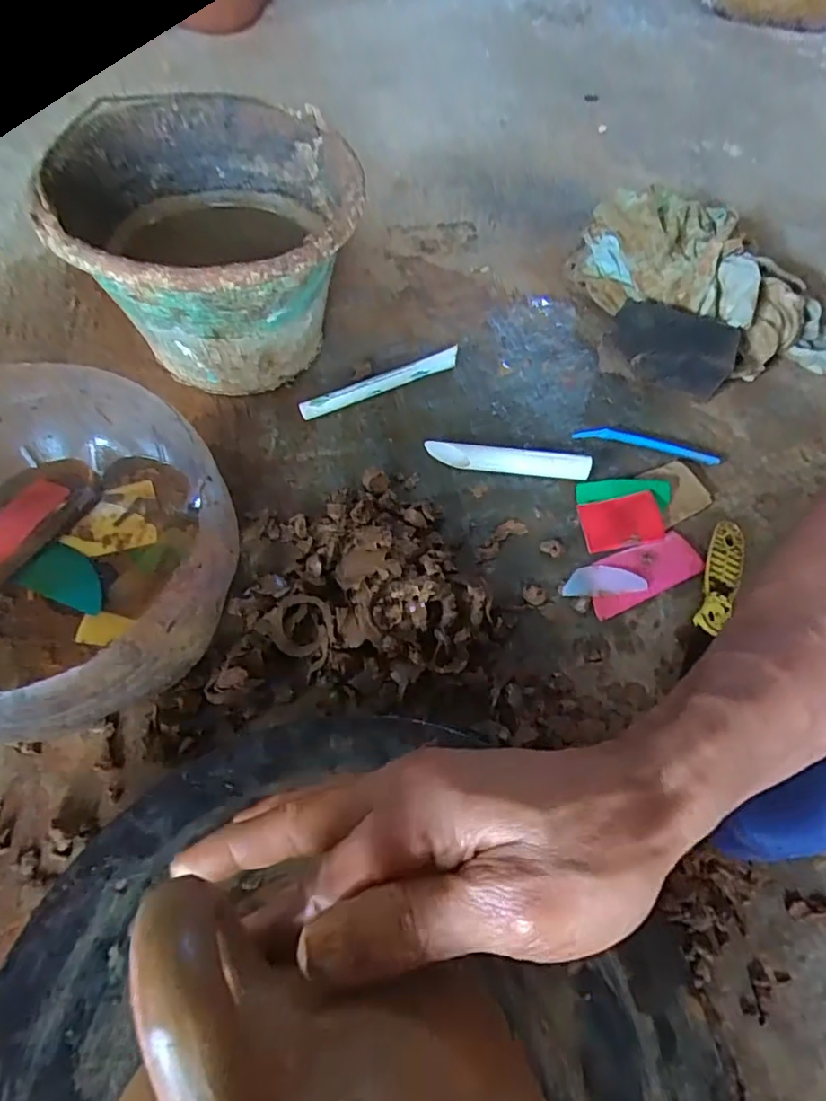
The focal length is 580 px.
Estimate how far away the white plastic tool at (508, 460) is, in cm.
54.9
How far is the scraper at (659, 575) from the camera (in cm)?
50.4
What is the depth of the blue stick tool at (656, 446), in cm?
57.4
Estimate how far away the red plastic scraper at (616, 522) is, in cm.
52.7
